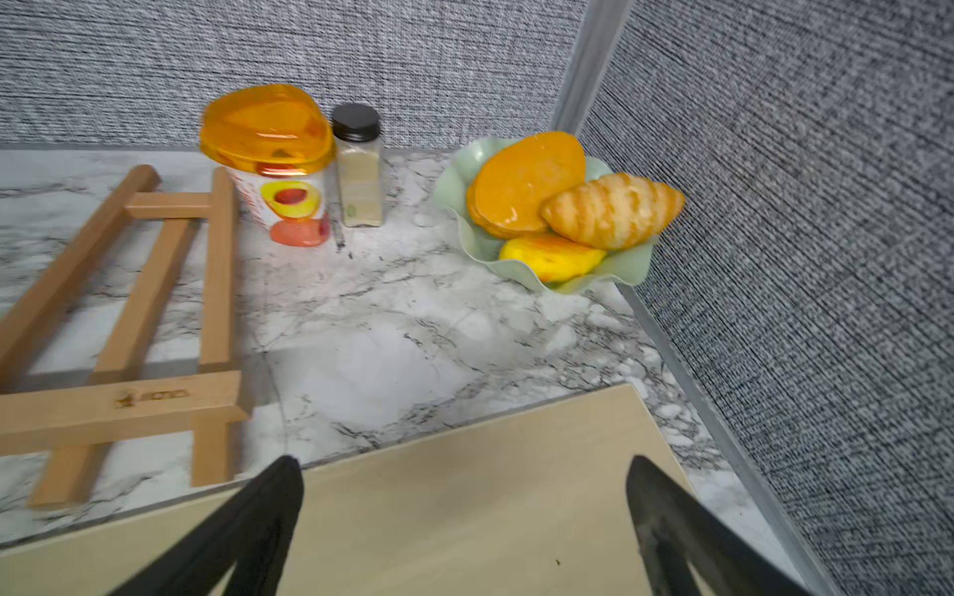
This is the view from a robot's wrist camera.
Input: Is the orange-lidded cup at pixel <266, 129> to your left, gripper-wise? Return a boolean.
Output: true
Input: Gripper vs the croissant at pixel <617, 209> in the camera picture: move up or move down to point straight at it?
Output: up
Input: In the end effector's frame, what displacement reaches the board at pixel <488, 507>? [cm]
Output: right by 1.5, then down by 13.6, then forward by 7.7
Input: Determine the lateral and vertical displacement of the end effector required to align it with the seasoning powder bottle at pixel <356, 122> in the gripper's frame. [cm]
Output: left by 10.0, then up by 7.9
